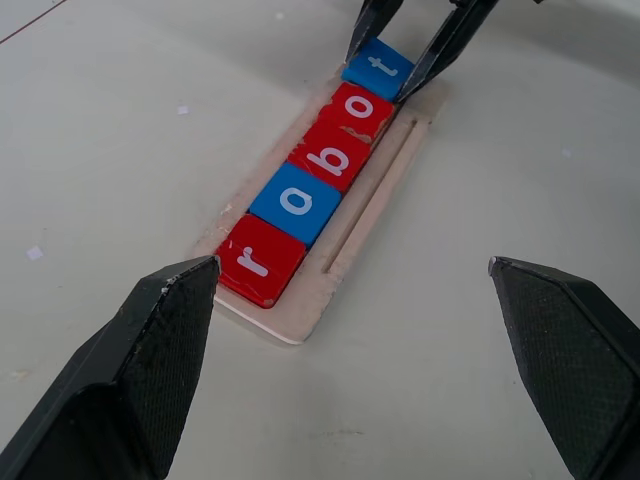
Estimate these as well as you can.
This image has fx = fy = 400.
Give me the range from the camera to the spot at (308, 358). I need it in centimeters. 16cm, roughly.
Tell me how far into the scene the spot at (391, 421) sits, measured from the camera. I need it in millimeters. 151mm from the camera.
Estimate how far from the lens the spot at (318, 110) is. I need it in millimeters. 211mm or so.
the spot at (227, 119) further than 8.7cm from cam Yes
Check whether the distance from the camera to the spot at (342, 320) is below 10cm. No
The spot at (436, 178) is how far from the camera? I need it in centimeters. Somewhere near 21cm.
